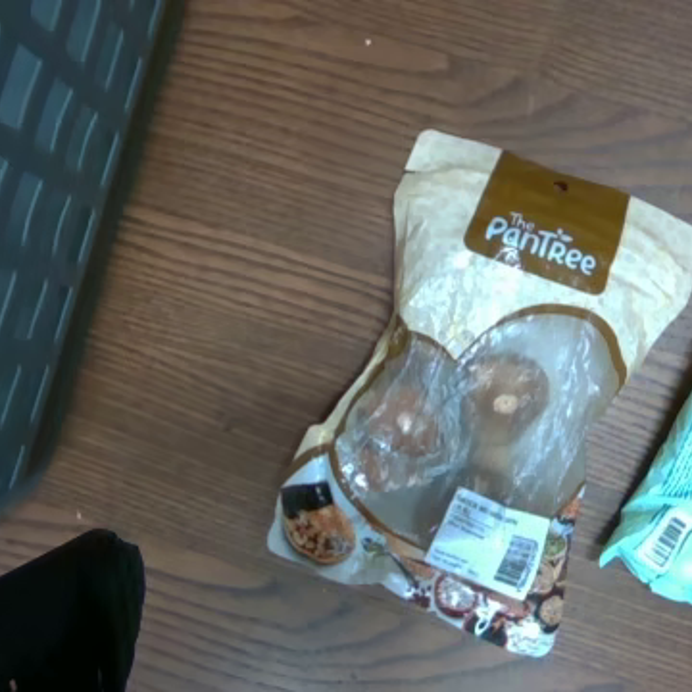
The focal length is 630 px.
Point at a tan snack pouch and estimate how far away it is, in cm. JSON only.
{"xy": [427, 500], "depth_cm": 28.3}
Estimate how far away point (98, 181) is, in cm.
27.2
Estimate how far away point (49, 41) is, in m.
0.212
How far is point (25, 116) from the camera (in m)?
0.211
